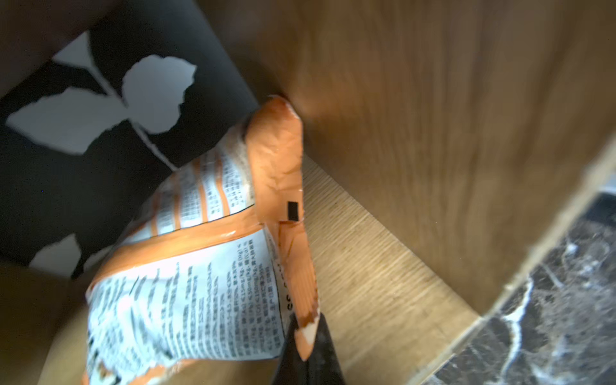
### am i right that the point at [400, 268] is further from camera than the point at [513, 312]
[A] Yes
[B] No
[B]

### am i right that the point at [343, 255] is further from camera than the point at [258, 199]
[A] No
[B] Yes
[B]

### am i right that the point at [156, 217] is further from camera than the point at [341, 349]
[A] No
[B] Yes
[B]

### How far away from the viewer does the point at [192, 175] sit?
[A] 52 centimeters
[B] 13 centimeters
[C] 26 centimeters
[B]

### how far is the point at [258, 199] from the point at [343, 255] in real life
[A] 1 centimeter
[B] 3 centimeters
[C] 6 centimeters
[C]

